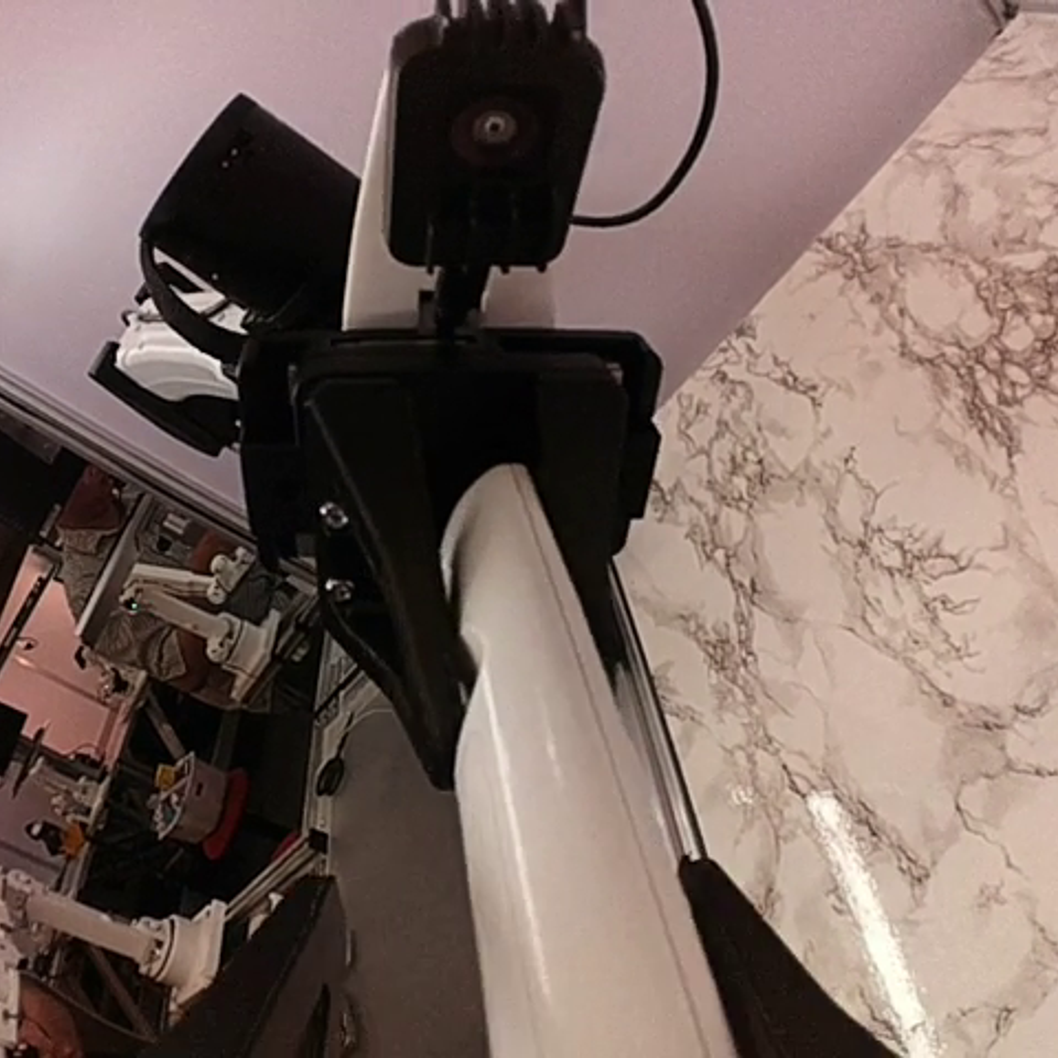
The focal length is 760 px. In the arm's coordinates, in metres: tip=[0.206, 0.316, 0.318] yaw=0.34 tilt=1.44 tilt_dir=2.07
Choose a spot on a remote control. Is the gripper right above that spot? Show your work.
Remote control: pixel (552, 772)
Going straight down, the gripper lands at: (506, 903)
Gap right in the picture ~ 0.017 m
Gap up in the picture ~ 0.010 m
Picture right, in the arm's axes = (cos(yaw), sin(yaw)) = (cos(0.34), sin(0.34)) = (0.943, 0.333)
Picture up, in the arm's axes = (-sin(yaw), cos(yaw)) = (-0.333, 0.943)
Move = gap right * picture right + gap up * picture up = 0.017 * (0.943, 0.333) + 0.010 * (-0.333, 0.943) = (0.013, 0.015) m
Goal = tip + move = (0.206, 0.316) + (0.013, 0.015) = (0.219, 0.331) m
Distance to move = sqrt(0.013**2 + 0.015**2) = 0.01985 m
Lined up (within 0.02 m)? 0.01985 < 0.02, so yes
